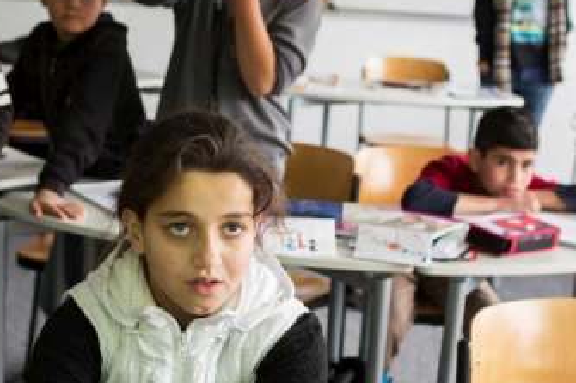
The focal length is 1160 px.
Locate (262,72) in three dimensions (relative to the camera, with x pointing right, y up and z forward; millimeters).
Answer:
(-54, 245, 2413)

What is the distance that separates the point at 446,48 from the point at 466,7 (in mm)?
246

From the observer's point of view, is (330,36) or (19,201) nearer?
(19,201)

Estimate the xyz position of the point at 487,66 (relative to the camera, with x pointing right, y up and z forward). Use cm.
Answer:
(88, 56, 528)

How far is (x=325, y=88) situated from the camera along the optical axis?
4897mm

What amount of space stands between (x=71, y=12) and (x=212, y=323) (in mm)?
1563

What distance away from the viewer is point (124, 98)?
9.31 ft

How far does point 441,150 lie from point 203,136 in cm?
210

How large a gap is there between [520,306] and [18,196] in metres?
1.22

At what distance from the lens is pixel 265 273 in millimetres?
1512

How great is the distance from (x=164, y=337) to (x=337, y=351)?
5.87ft

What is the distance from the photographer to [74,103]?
8.39ft

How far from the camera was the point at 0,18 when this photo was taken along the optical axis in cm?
627

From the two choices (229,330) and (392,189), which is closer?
(229,330)

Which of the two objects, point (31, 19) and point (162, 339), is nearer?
point (162, 339)

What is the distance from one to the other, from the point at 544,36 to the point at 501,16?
9.0 inches

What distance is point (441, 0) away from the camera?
6409 millimetres

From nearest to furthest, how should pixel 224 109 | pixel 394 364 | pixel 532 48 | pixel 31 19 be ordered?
1. pixel 224 109
2. pixel 394 364
3. pixel 532 48
4. pixel 31 19

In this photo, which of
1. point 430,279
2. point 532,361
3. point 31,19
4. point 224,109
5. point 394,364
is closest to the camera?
point 532,361

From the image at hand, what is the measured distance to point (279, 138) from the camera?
2582mm

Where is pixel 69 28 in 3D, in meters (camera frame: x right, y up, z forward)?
(-0.54, 0.40, 2.84)

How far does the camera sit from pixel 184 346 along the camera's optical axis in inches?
56.4

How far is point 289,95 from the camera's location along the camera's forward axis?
474cm
